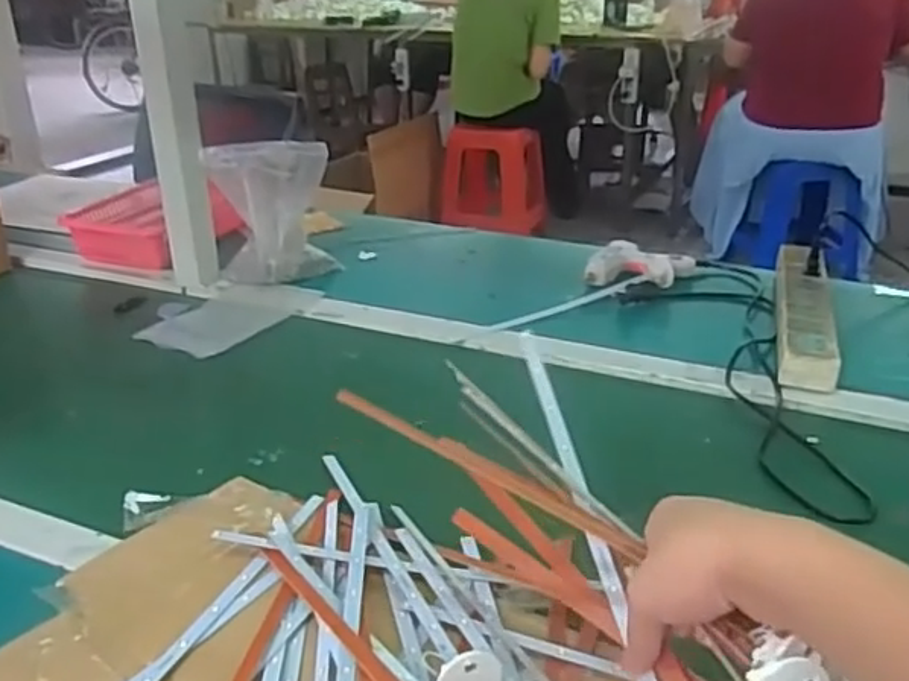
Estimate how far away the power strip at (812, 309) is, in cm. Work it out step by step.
Edges: (804, 246), (809, 391)
True size ~ 15.3 cm
Apparent size = sqrt((809 - 804)**2 + (391 - 246)**2) = 145 px
Focal length ~ 880 px
Depth = focal length * true size / apparent size = 880 * 15.3 / 145 = 92.9 cm
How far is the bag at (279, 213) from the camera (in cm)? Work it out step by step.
Edges: (270, 141), (270, 285)
True size ~ 17.3 cm
Apparent size = 285 - 141 = 144 px
Depth = focal length * true size / apparent size = 880 * 17.3 / 144 = 105.7 cm
